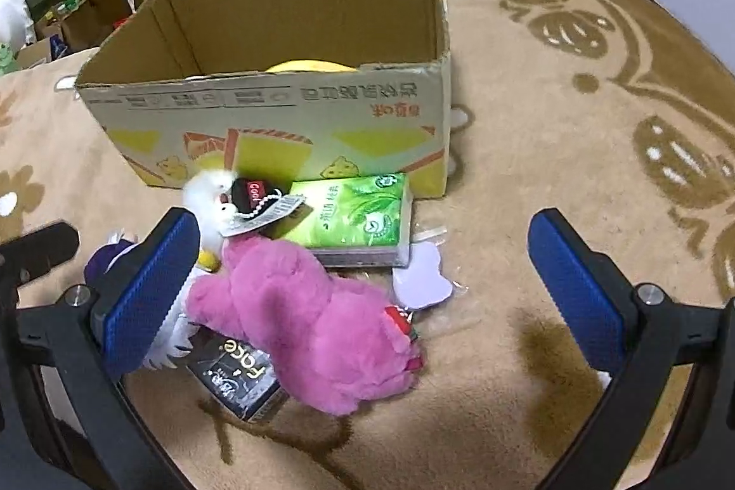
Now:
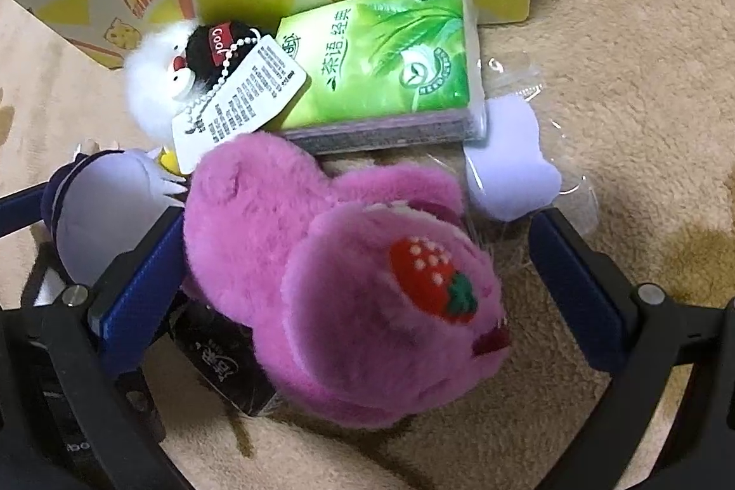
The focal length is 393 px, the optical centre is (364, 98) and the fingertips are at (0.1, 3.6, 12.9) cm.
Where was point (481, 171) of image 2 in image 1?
[403, 281]
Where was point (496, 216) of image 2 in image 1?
[409, 305]
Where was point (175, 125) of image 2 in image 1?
[219, 236]
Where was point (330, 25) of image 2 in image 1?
[326, 193]
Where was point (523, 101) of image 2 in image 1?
[433, 246]
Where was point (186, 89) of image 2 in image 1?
[232, 216]
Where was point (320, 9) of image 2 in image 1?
[318, 182]
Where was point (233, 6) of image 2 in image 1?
[261, 168]
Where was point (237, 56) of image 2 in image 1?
[266, 204]
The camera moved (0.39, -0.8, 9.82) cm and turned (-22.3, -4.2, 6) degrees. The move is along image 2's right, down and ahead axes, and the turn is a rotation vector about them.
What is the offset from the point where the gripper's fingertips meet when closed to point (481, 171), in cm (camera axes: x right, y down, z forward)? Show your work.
Same point in image 1: (403, 281)
Lens distortion: too large to triangulate
Estimated depth ≈ 11.6 cm
Right of the camera ≈ 3.6 cm
Down from the camera ≈ 2.2 cm
Offset = (right, down, depth) − fingertips = (3.6, 2.2, 11.6) − (0.1, 3.6, 12.9) = (3.5, -1.4, -1.3) cm
Would the fingertips close on that exact spot? maybe
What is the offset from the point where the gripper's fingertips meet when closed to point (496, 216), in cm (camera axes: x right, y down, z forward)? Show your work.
Same point in image 1: (409, 305)
Lens distortion: too large to triangulate
Estimated depth ≈ 11.0 cm
Right of the camera ≈ 4.0 cm
Down from the camera ≈ 3.6 cm
Offset = (right, down, depth) − fingertips = (4.0, 3.6, 11.0) − (0.1, 3.6, 12.9) = (3.9, 0.0, -1.9) cm
Would the fingertips close on that exact spot? maybe
